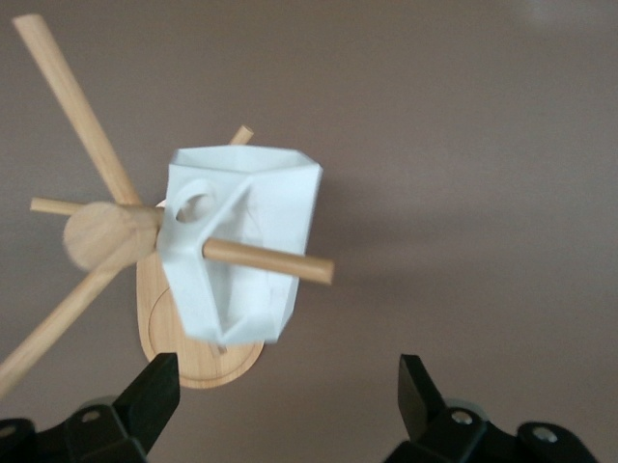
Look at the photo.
How far off is the peg at (274, 261) from the fingertips in each gripper direction, in inches? Leave out the unit. Use signs: + is right and down and forward.
[-0.2, -2.1, -0.2]
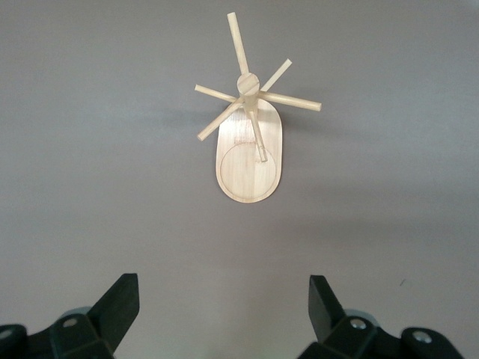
How far off is the peg at (236, 43) from the fingertips in each gripper direction, in inches? Leave out the unit. Positive means right and down and forward.
[0.1, -8.4, 7.8]
